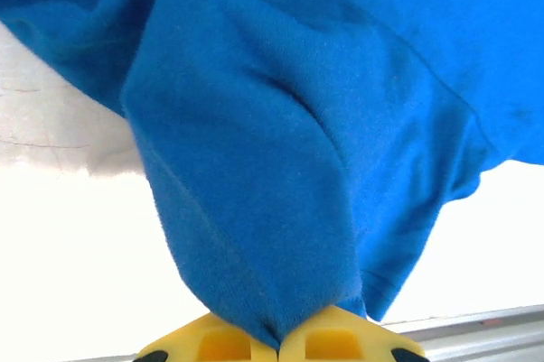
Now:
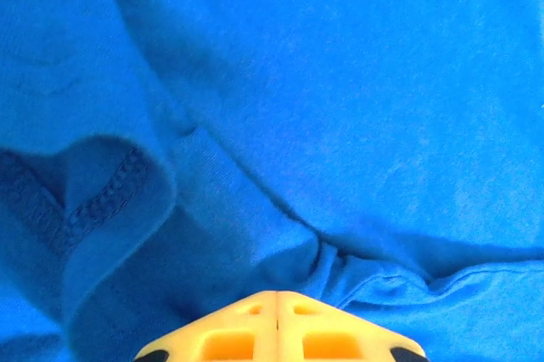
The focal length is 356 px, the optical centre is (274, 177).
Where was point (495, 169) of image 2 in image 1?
out of view
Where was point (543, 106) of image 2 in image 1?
out of view
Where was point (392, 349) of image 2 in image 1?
on the gripper
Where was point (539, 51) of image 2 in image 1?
out of view
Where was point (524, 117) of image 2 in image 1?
out of view
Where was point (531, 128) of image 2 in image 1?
out of view
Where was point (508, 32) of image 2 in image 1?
out of view
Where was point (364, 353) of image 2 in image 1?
on the gripper
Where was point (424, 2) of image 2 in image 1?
out of view
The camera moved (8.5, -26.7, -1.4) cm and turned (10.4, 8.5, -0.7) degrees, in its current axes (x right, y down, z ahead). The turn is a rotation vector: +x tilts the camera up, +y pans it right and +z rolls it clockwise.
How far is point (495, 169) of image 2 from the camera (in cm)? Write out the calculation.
Match in image 1: out of view, so can't triangulate
Estimated depth ≈ 18.2 cm
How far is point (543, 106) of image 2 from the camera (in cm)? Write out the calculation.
Match in image 1: out of view, so can't triangulate
Estimated depth ≈ 18.9 cm
